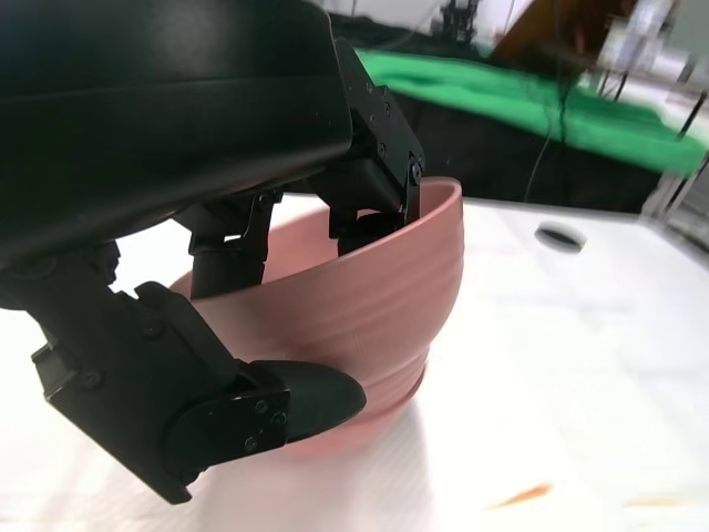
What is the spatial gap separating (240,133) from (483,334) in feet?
1.071

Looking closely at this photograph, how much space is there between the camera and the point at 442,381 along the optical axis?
0.309 metres

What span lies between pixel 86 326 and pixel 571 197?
906mm

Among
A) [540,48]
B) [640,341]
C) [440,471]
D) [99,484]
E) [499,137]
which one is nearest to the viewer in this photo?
[99,484]

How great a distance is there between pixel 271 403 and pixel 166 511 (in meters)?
0.155

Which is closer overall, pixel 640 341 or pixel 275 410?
pixel 275 410

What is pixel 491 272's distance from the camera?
1.487 ft

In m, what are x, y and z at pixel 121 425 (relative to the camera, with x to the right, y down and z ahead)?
(-0.044, 0.029, 0.080)

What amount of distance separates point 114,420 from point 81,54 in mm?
61

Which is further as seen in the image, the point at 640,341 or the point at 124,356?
the point at 640,341

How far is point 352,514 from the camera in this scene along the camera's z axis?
220 mm

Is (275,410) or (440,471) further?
(440,471)

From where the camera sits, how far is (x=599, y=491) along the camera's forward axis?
0.834 ft

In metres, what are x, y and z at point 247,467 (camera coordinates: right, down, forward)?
(-0.060, 0.107, 0.232)

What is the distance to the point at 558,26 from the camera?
0.881 meters

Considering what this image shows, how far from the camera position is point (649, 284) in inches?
19.23

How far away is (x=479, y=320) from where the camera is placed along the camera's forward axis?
377mm

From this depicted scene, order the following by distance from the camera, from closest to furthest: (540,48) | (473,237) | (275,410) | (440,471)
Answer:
(275,410) → (440,471) → (473,237) → (540,48)

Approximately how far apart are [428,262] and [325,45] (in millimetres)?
74

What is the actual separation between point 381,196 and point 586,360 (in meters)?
0.302

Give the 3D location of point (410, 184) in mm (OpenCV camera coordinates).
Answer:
(16, -27, 144)

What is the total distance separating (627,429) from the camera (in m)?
0.299

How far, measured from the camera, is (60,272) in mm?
71
